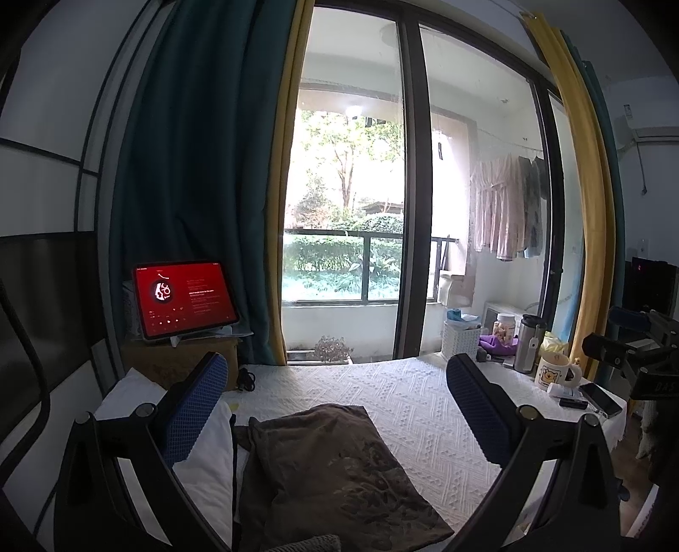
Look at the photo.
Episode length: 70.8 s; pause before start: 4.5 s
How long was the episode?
The episode was 70.8 s long.
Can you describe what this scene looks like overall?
A white textured surface sits in front of large glass doors, with a dark piece of cloth lying on it and some everyday items such as a mug and a flask at the right. Teal and yellow curtains frame the glass, and beyond it is a balcony with greenery outside. Two gripper jaws reach in from the bottom of the view.
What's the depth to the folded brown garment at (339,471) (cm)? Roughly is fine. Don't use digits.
Thirty-two centimetres
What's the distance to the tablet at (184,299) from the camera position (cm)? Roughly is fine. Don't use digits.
Fifty-one centimetres
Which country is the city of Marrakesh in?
Marrakesh is in Morocco.
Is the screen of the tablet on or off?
On
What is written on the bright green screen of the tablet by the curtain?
The tablet's screen is red rather than green, and its text is too small to read clearly.
